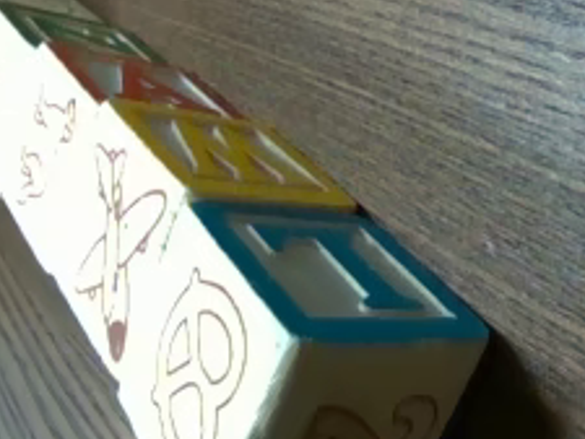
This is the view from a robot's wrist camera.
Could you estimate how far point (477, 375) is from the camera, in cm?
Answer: Its depth is about 10.4cm.
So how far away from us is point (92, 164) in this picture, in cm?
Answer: 12.4cm, roughly.
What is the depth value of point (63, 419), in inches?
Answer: I'd say 7.9in.
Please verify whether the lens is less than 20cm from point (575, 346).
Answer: yep
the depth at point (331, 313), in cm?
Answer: About 9.1cm from the camera.
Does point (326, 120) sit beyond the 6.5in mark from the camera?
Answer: nope
